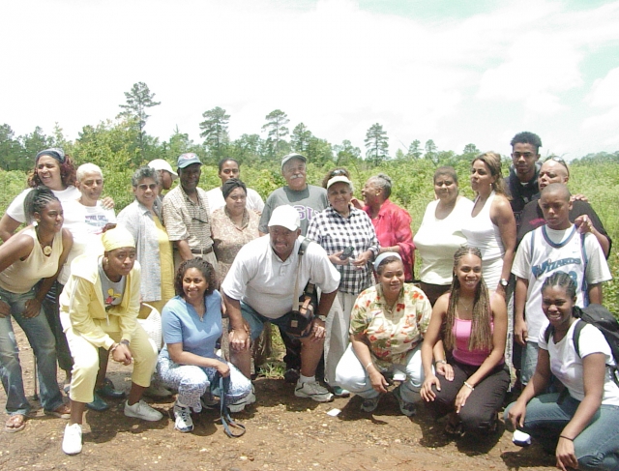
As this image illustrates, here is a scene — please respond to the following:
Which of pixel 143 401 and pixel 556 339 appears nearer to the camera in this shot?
pixel 556 339

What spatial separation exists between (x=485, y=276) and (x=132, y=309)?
266 cm

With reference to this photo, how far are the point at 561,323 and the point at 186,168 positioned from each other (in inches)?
123

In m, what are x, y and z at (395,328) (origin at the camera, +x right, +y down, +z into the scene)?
(0.65, 0.70, 3.97)

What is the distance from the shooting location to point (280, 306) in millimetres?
4203

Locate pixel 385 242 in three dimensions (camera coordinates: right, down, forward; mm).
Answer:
(660, 59, 4551)

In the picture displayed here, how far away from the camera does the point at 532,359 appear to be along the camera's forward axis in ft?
12.1

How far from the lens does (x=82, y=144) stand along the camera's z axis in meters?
15.8

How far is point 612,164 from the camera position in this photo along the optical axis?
702 inches

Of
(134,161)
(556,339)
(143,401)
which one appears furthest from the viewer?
(134,161)

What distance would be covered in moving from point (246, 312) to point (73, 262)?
1.36 m

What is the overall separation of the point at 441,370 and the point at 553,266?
1054mm

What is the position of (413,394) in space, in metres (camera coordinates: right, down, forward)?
(0.79, 1.21, 3.98)

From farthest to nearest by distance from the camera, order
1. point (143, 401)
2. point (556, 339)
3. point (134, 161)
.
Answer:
point (134, 161), point (143, 401), point (556, 339)

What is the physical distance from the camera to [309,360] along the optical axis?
4.29 metres

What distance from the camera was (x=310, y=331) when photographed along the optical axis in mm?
4195

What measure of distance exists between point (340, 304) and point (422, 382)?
0.94 m

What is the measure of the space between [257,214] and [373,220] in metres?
1.08

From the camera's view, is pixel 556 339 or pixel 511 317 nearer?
pixel 556 339

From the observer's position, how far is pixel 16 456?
328cm

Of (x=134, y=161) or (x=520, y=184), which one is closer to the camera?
(x=520, y=184)

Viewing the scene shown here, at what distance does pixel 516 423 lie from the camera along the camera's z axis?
11.1ft

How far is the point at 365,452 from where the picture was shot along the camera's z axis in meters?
3.50
